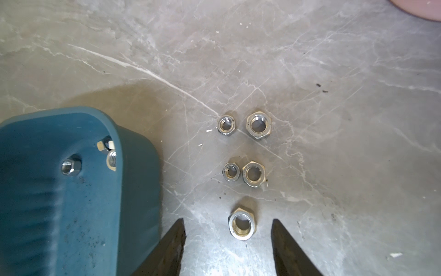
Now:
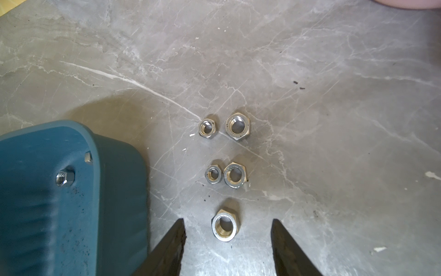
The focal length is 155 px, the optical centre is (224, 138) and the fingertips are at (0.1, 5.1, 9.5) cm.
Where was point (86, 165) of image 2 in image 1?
[96, 155]
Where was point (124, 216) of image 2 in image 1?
[141, 209]
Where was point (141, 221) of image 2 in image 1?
[154, 215]
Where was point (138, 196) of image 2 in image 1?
[152, 189]
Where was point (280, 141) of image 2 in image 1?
[301, 143]
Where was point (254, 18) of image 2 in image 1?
[278, 17]
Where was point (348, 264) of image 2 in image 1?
[364, 268]
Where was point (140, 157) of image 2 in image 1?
[154, 150]
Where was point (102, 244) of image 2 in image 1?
[122, 237]
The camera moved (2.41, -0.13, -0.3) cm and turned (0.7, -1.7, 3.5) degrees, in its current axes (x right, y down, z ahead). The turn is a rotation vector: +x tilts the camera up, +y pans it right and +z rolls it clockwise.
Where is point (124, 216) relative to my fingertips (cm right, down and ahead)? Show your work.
Match in image 1: (141, 209)
Lens distortion: small
Without the rotation = (141, 209) rotated by (-0.7, 1.7, -3.5) degrees = (151, 215)
Parallax in x = 151 − 124 = 27 px
Pixels from centre = 151 − 224 = -73 px
Depth = (focal length × move right − pixels from centre × move ahead) / parallax = (155 × 2.41 − (-73) × (-0.3)) / 27 = (373.55 − 21.9) / 27 = 351.65 / 27 = 13.0 cm
Right of the camera ≈ -8.5 cm
Down from the camera ≈ 6.1 cm
Offset = (right, down, depth) − fingertips = (-8.5, 6.1, 13.0) − (0.1, 5.1, 9.5) = (-8.6, 1.0, 3.5) cm
Would closing now pinch that exact spot? no
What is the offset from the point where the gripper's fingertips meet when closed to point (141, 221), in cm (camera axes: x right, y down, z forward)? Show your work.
Match in image 1: (154, 215)
Lens distortion: small
Without the rotation = (154, 215) rotated by (-0.7, 1.7, -3.5) degrees = (164, 220)
Parallax in x = 164 − 141 = 23 px
Pixels from centre = 164 − 224 = -60 px
Depth = (focal length × move right − pixels from centre × move ahead) / parallax = (155 × 2.41 − (-60) × (-0.3)) / 23 = (373.55 − 18) / 23 = 355.55 / 23 = 15.5 cm
Right of the camera ≈ -8.4 cm
Down from the camera ≈ 7.7 cm
Offset = (right, down, depth) − fingertips = (-8.4, 7.7, 15.5) − (0.1, 5.1, 9.5) = (-8.5, 2.6, 6.0) cm
Would closing now pinch that exact spot? no
